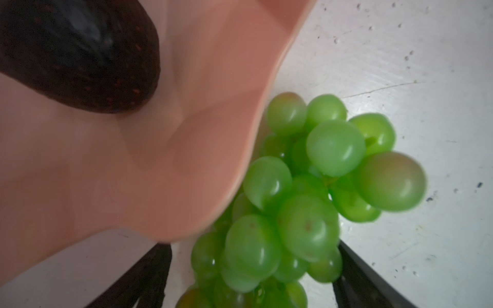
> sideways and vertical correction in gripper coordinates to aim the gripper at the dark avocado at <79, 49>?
Left 5.7 cm; up 9.0 cm.
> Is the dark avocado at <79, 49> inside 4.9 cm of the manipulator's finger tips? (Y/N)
N.
